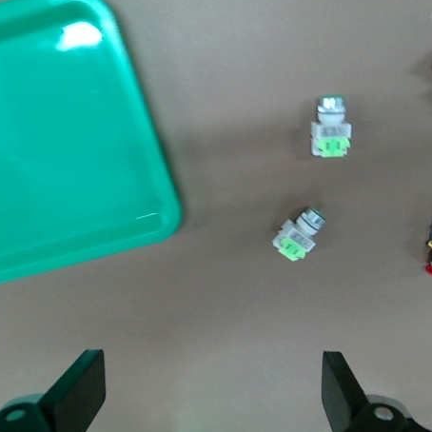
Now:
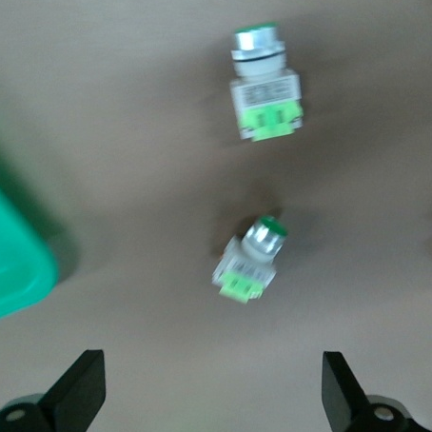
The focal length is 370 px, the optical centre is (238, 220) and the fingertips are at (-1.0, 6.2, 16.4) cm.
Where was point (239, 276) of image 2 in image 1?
[293, 242]
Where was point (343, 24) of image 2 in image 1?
[376, 103]
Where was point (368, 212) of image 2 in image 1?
[374, 216]
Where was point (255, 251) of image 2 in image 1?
[307, 226]
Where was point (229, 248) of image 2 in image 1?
[287, 224]
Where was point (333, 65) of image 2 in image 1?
[367, 124]
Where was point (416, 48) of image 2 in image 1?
[412, 122]
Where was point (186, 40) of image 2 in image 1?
[291, 96]
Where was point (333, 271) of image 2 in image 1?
[347, 253]
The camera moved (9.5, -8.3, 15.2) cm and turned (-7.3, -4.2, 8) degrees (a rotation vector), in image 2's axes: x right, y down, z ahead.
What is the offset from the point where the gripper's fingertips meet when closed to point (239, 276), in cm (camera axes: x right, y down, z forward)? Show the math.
In image 1: (293, 242)
Lens distortion: small
Corrected for the turn = (293, 242) rotated by (7.3, 4.2, -8) degrees = (320, 185)
Disparity in y = 185 - 276 = -91 px
Pixels from centre = 185 - 220 = -35 px
Depth = (focal length * move down - pixels from centre * move ahead) / disparity = (370 * (-8.3) - (-35) * 15.2) / (-91) = (-3071 - (-532)) / (-91) = -2539 / (-91) = 27.9 cm
Right of the camera = (x - centre x) * depth / focal length = (239 - 238) * 27.9 / 370 = 0.1 cm
Down from the camera = (y - centre y) * depth / focal length = (276 - 220) * 27.9 / 370 = 4.2 cm
Offset = (right, down, depth) - fingertips = (0.1, 4.2, 27.9) - (-1.0, 6.2, 16.4) = (1.1, -2.0, 11.5) cm
Between the fingers? no
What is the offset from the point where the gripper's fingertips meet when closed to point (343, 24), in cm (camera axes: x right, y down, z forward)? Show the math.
In image 1: (376, 103)
Lens distortion: small
Corrected for the turn = (376, 103) rotated by (7.3, 4.2, -8) degrees = (394, 22)
Disparity in x = 394 - 343 = 51 px
Pixels from centre = 394 - 238 = 156 px
Depth = (focal length * move right - pixels from centre * move ahead) / disparity = (370 * 9.5 - 156 * 15.2) / 51 = (3515 - 2371.2) / 51 = 1143.8 / 51 = 22.4 cm
Right of the camera = (x - centre x) * depth / focal length = (343 - 238) * 22.4 / 370 = 6.4 cm
Down from the camera = (y - centre y) * depth / focal length = (24 - 220) * 22.4 / 370 = -11.9 cm
Offset = (right, down, depth) - fingertips = (6.4, -11.9, 22.4) - (-1.0, 6.2, 16.4) = (7.4, -18.1, 6.0) cm
Between the fingers? no
